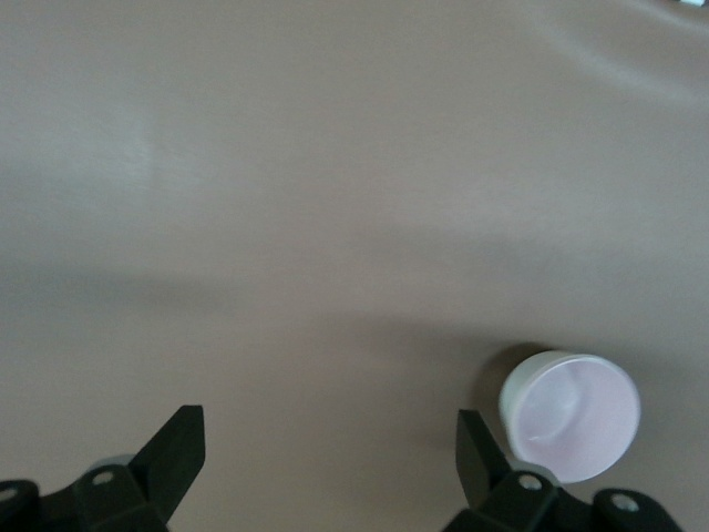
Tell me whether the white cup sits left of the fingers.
nope
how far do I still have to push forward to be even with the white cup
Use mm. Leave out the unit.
233
